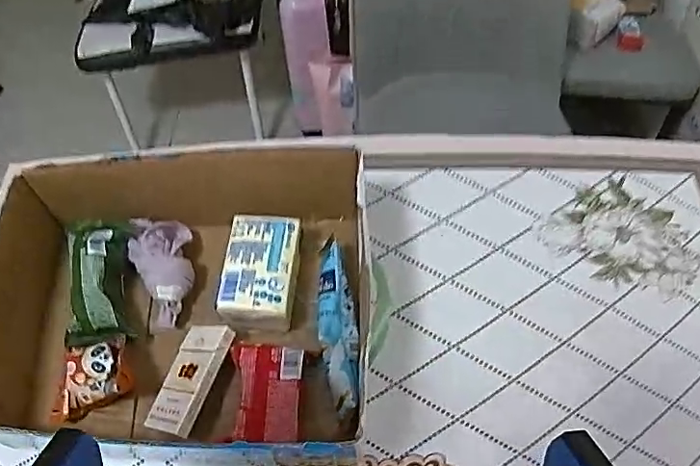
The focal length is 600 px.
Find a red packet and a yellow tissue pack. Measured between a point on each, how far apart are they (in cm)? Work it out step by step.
Red packet: at (270, 404), depth ≈ 46.6 cm
Yellow tissue pack: at (263, 270), depth ≈ 50.8 cm
Difference across the image ≈ 10.8 cm
Depth difference = 50.8 - 46.6 = 4.2 cm
Total distance = √(difference across the image² + depth difference²) = √(10.8² + 4.2²) = 11.6 cm
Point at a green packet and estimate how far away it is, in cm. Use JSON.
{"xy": [96, 279], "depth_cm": 51.2}
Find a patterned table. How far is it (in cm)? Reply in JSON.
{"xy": [566, 351], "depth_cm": 50.5}
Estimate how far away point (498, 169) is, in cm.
60.3
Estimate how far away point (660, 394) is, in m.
0.47
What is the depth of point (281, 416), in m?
0.46
